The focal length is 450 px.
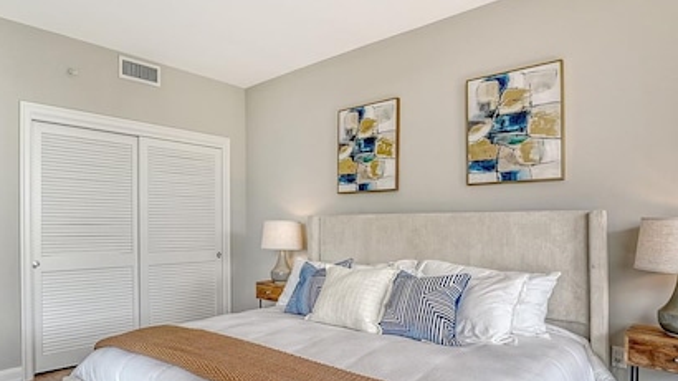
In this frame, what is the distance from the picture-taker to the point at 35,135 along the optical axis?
10.7ft

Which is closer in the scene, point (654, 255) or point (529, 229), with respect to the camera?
point (654, 255)

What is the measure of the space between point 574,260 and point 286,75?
2.99 meters

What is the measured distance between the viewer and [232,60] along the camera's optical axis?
13.6 feet

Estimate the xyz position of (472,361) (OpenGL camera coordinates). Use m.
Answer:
(0.56, -0.74, -1.98)

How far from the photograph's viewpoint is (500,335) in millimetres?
2322

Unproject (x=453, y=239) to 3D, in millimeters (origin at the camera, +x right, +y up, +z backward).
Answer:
(753, -339, -3161)

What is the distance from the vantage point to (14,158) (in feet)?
10.3

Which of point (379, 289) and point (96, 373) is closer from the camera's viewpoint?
point (96, 373)

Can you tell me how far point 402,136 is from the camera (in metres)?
3.67

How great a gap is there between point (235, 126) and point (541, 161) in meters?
3.01

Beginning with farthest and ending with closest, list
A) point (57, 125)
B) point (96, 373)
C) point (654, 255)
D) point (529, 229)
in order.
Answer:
point (57, 125), point (529, 229), point (654, 255), point (96, 373)

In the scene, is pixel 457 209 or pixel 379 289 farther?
pixel 457 209

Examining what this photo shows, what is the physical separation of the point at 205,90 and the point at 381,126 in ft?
6.25

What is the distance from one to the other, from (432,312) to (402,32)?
7.36 ft

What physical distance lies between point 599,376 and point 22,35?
429 cm

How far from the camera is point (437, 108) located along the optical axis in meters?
3.49

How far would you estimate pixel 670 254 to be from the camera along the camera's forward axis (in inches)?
91.0

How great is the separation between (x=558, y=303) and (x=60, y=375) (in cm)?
359

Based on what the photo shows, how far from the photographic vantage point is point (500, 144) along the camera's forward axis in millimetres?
3163

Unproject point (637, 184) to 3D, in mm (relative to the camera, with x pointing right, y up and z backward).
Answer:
(1623, 16, -2757)

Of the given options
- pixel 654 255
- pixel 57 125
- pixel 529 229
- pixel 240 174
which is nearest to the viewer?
pixel 654 255

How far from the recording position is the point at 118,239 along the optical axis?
3.76 m
